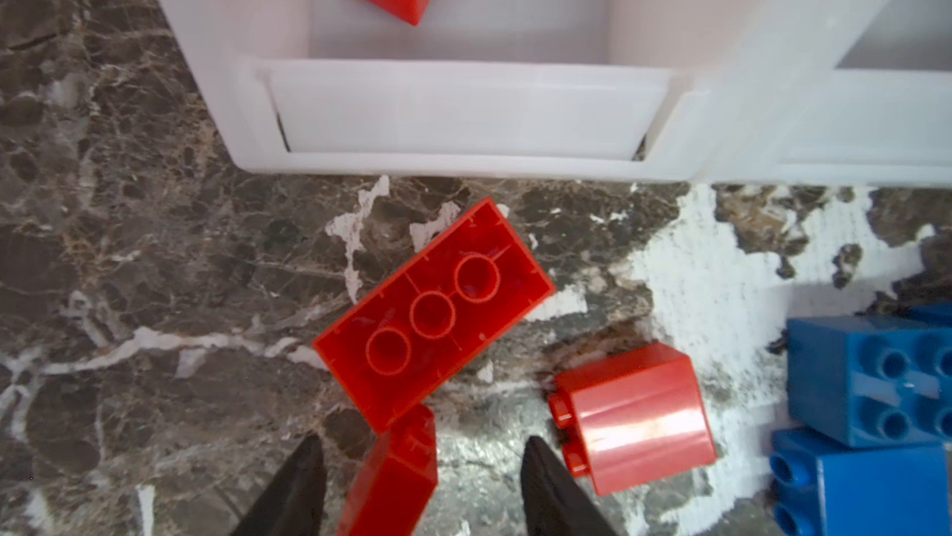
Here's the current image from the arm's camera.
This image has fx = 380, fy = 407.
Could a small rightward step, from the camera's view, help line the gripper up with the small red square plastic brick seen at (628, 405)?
Yes
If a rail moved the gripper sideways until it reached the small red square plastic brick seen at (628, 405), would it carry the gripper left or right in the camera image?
Right
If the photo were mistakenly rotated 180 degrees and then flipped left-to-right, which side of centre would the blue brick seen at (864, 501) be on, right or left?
Right
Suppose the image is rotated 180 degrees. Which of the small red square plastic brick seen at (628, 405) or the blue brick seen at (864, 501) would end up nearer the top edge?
The blue brick
